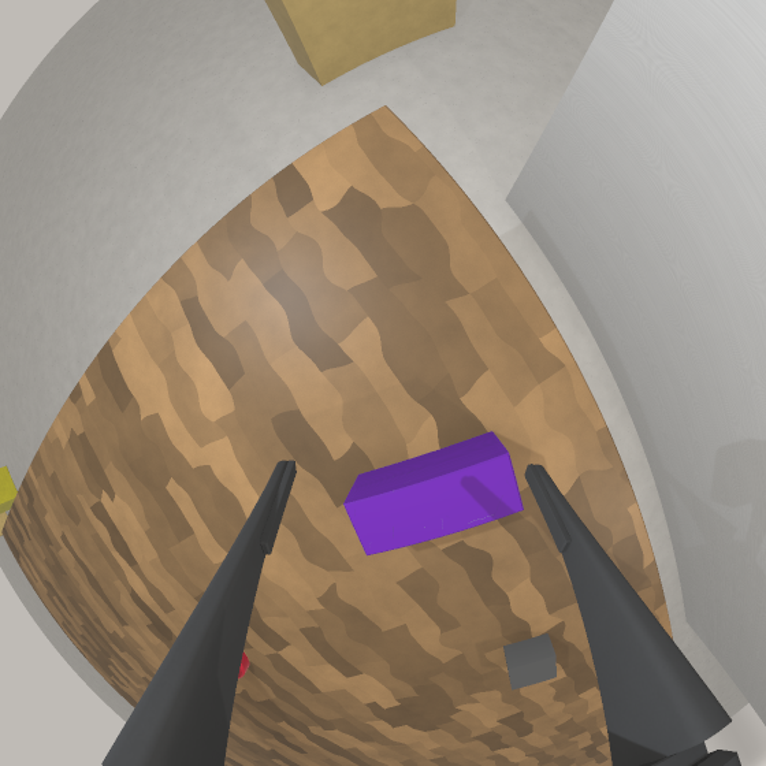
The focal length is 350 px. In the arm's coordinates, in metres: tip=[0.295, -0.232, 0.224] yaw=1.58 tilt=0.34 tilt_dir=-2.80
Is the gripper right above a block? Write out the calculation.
Block: at (434, 494)
Where the gripper would land: (419, 400)
Error right in the picture ≈ 0.014 m
Error up in the picture ≈ -0.054 m
Picture right, in the arm's axes = (cos(yaw), sin(yaw)) = (cos(1.58), sin(1.58)) = (-0.009, 1.000)
Picture up, in the arm's axes = (-sin(yaw), cos(yaw)) = (-1.000, -0.009)
Move = error right × picture right + error up × picture up = 0.014 × (-0.009, 1.000) + (-0.054) × (-1.000, -0.009) = (0.054, 0.014) m
Goal = tip + move = (0.295, -0.232) + (0.054, 0.014) = (0.349, -0.218) m
Length of the move = √(0.054² + 0.014²) = 0.056 m
Lined up (within 0.02 m)? 0.056 ≥ 0.02, so no
